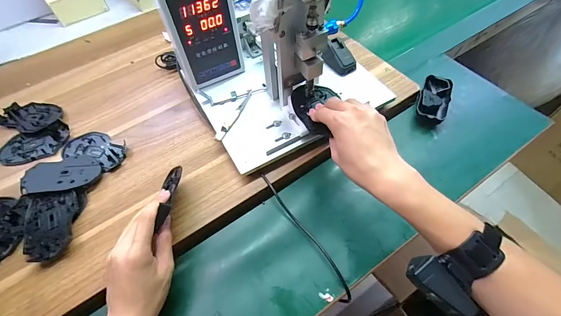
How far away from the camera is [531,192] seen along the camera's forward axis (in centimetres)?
129.8

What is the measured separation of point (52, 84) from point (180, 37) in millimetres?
362

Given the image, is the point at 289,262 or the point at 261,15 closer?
the point at 261,15

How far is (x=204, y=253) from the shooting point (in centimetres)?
43.7

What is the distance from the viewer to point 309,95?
459 millimetres

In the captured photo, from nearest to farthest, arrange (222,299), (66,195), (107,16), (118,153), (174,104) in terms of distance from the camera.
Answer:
(222,299)
(66,195)
(118,153)
(174,104)
(107,16)

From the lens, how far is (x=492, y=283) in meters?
0.300

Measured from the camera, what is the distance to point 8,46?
0.763 metres

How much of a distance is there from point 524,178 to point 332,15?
110.3cm

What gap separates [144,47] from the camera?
0.680 meters

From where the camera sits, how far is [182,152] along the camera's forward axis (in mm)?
504

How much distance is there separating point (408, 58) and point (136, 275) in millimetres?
644

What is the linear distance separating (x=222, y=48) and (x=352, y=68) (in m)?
0.240

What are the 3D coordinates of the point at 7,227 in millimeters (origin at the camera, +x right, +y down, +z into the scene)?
(-393, 100, 428)

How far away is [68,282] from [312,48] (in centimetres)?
44.3

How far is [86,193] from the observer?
0.462m

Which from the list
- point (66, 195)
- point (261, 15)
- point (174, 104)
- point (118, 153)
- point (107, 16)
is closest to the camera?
point (261, 15)

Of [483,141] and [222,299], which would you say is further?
[483,141]

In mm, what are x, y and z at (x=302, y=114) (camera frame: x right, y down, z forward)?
(33, -65, 442)

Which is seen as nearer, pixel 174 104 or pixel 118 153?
pixel 118 153

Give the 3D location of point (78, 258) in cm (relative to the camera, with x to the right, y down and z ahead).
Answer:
(-27.7, 13.9, 40.9)

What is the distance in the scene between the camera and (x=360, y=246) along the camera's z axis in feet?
1.447

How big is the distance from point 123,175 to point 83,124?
161mm
